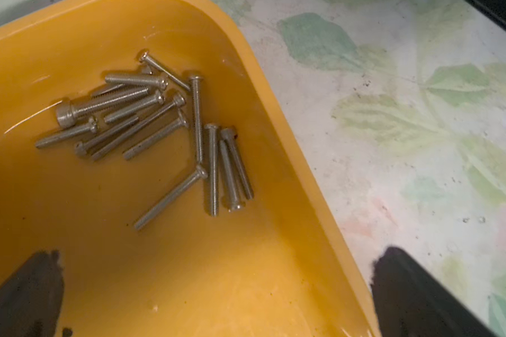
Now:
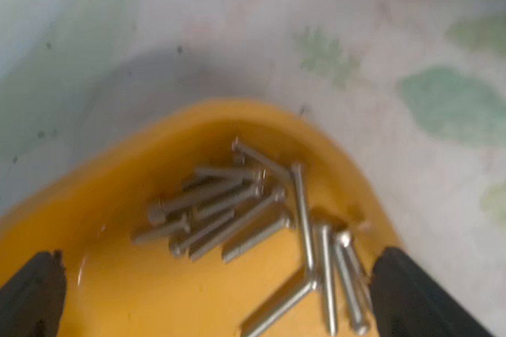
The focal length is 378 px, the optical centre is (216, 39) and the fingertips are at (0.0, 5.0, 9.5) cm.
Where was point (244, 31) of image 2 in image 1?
out of view
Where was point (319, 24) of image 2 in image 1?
out of view
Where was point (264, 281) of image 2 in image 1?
[158, 177]
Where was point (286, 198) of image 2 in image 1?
[184, 104]
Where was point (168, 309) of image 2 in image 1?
[64, 205]
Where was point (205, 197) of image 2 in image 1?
[112, 102]
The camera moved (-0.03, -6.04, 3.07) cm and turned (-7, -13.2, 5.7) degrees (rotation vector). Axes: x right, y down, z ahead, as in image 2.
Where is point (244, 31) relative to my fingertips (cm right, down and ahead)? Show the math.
Match in image 1: out of view, so can't triangulate
Depth by eye ≈ 19.6 cm
Right of the camera = (x - centre x) · depth / focal length = (244 - 216) · 19.6 / 378 = 1.5 cm
Down from the camera = (y - centre y) · depth / focal length = (31 - 39) · 19.6 / 378 = -0.4 cm
Offset = (right, down, depth) - fingertips = (1.5, -0.4, 19.6) - (0.0, 5.0, 9.5) = (1.5, -5.4, 10.1) cm
Would the fingertips close on that exact spot? no
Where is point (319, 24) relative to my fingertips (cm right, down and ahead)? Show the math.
Match in image 1: out of view, so can't triangulate
Depth by eye ≈ 18.8 cm
Right of the camera = (x - centre x) · depth / focal length = (319 - 216) · 18.8 / 378 = 5.1 cm
Down from the camera = (y - centre y) · depth / focal length = (24 - 39) · 18.8 / 378 = -0.7 cm
Offset = (right, down, depth) - fingertips = (5.1, -0.7, 18.8) - (0.0, 5.0, 9.5) = (5.1, -5.7, 9.3) cm
Would the fingertips close on that exact spot? no
